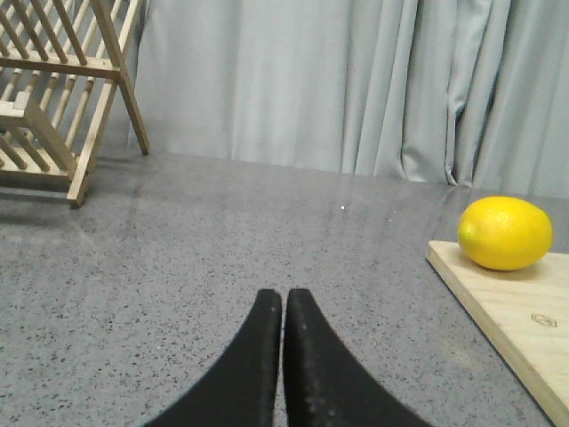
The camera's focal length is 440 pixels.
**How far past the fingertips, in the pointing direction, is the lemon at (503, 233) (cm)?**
About 23.3 cm.

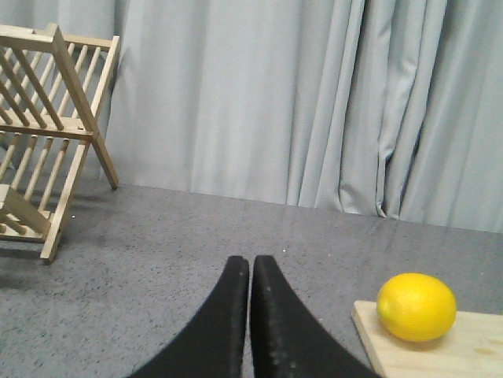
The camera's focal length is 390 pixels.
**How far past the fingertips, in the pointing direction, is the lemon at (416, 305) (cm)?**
About 21.1 cm.

